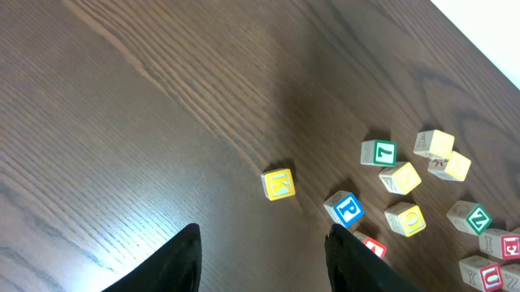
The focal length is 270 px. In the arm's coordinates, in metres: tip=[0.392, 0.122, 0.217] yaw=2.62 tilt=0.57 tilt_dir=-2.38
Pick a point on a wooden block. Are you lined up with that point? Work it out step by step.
Wooden block: pixel (434, 141)
Where the gripper would land: (227, 190)
Gap right in the image: about 0.254 m
Gap up in the image: about 0.062 m
Image right, in the arm's axes = (cos(yaw), sin(yaw)) = (cos(2.62), sin(2.62)) = (-0.867, 0.498)
Image up, in the arm's axes = (-sin(yaw), cos(yaw)) = (-0.498, -0.867)
Move = gap right * image right + gap up * image up = 0.254 * (-0.867, 0.498) + 0.062 * (-0.498, -0.867) = (-0.251, 0.073) m
Goal = tip + move = (0.392, 0.122) + (-0.251, 0.073) = (0.141, 0.195) m
Distance to move = sqrt((-0.251)^2 + 0.073^2) = 0.261 m
Lined up (within 0.02 m)? 0.261 >= 0.02, so no
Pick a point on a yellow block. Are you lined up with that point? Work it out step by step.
Yellow block: pixel (412, 221)
Where the gripper would land: (227, 190)
Gap right in the image: about 0.221 m
Gap up in the image: about -0.037 m
Image right, in the arm's axes = (cos(yaw), sin(yaw)) = (cos(2.62), sin(2.62)) = (-0.867, 0.498)
Image up, in the arm's axes = (-sin(yaw), cos(yaw)) = (-0.498, -0.867)
Move = gap right * image right + gap up * image up = 0.221 * (-0.867, 0.498) + (-0.037) * (-0.498, -0.867) = (-0.173, 0.142) m
Goal = tip + move = (0.392, 0.122) + (-0.173, 0.142) = (0.219, 0.264) m
Distance to move = sqrt((-0.173)^2 + 0.142^2) = 0.224 m
Lined up (within 0.02 m)? 0.224 >= 0.02, so no
